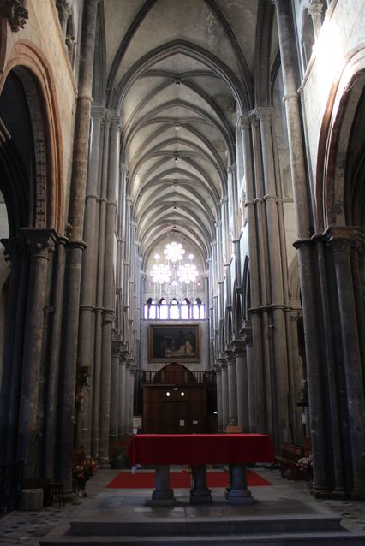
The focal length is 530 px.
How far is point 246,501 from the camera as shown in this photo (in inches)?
361

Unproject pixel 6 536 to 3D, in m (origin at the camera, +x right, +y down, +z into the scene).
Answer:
(-2.57, 3.85, 7.80)

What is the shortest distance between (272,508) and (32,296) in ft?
20.4

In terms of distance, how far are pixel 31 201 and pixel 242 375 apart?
16.1 m

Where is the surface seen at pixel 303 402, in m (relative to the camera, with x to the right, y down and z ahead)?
(3.24, 3.46, 14.16)

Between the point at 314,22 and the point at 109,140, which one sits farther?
the point at 109,140

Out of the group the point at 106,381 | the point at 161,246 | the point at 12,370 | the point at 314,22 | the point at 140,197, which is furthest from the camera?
the point at 161,246

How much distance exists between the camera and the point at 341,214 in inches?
482

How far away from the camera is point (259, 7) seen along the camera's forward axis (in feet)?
67.2

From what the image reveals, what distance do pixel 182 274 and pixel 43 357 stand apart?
120 feet

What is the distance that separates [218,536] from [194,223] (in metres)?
38.2

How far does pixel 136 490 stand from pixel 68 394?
2594 mm

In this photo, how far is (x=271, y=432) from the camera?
60.1 feet

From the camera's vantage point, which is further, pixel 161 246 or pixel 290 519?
pixel 161 246

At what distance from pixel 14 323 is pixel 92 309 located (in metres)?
7.00

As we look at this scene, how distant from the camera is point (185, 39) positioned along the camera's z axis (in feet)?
77.8

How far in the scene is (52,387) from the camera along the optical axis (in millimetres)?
11088

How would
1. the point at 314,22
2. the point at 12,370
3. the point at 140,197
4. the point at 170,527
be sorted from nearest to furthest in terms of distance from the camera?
the point at 170,527 < the point at 12,370 < the point at 314,22 < the point at 140,197

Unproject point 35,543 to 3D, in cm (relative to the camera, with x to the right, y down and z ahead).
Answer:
(-204, 375, 741)

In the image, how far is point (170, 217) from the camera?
4586 cm

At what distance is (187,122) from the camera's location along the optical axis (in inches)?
1228

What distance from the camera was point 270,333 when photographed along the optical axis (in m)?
19.2
